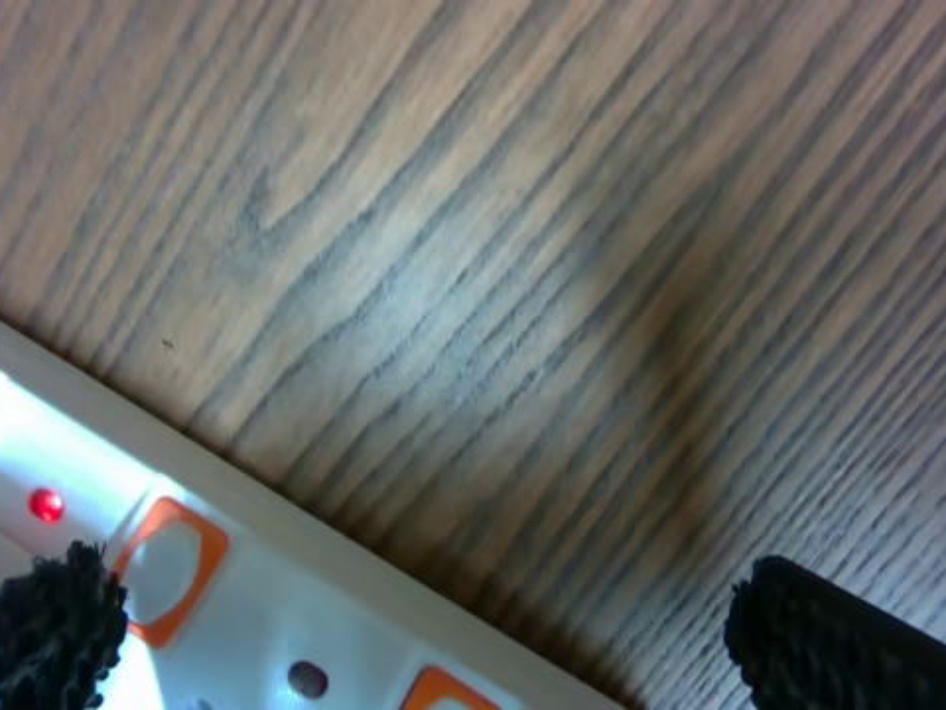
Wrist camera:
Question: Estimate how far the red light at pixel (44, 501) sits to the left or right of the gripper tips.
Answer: Maybe 69 mm to the left.

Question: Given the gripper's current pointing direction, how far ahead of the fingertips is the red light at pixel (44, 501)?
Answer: 18 mm forward.

